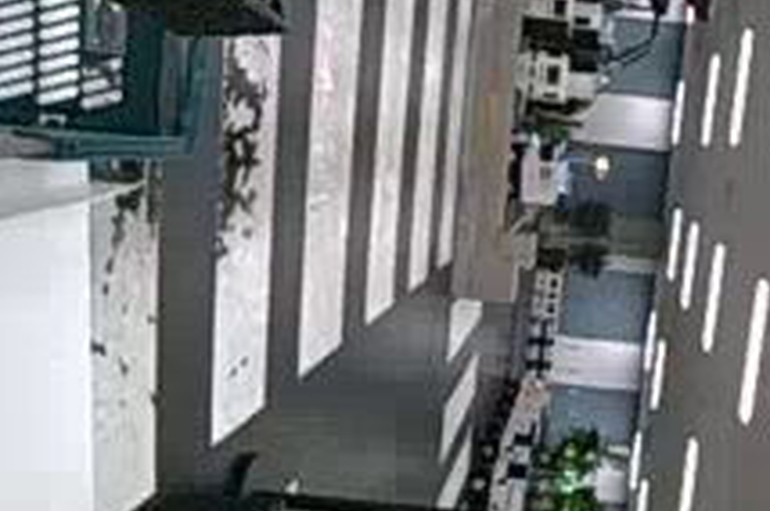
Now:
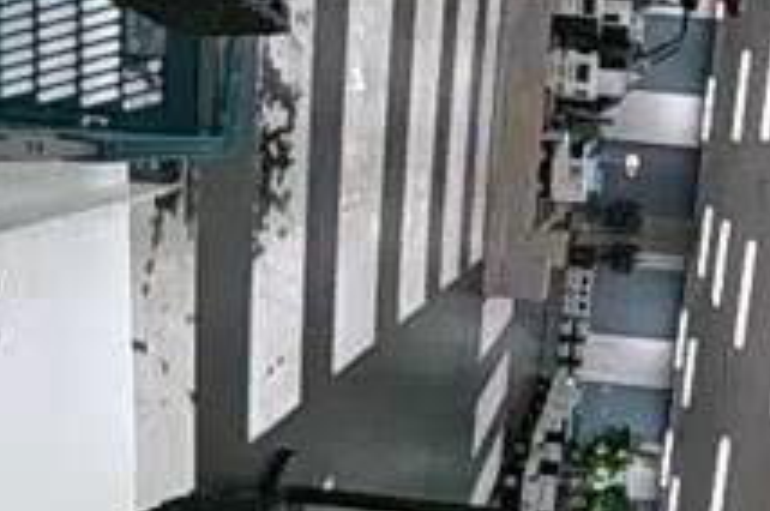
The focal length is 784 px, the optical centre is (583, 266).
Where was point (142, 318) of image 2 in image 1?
[101, 319]
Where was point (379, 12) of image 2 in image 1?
[348, 12]
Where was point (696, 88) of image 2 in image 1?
[665, 91]
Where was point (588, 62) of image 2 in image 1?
[558, 65]
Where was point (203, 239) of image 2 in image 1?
[165, 239]
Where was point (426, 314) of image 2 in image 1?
[393, 316]
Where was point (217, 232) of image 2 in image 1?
[180, 231]
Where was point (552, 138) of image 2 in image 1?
[522, 140]
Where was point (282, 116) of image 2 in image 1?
[248, 116]
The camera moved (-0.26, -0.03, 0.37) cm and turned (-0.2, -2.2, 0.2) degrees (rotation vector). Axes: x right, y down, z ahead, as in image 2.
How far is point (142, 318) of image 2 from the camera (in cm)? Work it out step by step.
In image 1: (101, 319)
Lens distortion: small
Corrected for the turn = (101, 319) rotated by (0.2, 2.2, -0.2) degrees = (142, 317)
Disparity in y = 317 - 318 = -1 px, too small to triangulate
Estimated depth ~ 190.4 cm
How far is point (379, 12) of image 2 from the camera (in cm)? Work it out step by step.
In image 1: (348, 12)
Lens distortion: small
Corrected for the turn = (348, 12) rotated by (0.2, 2.2, -0.2) degrees = (379, 12)
Disparity in x = 379 - 379 = 0 px, too small to triangulate
Estimated depth ~ 336.9 cm
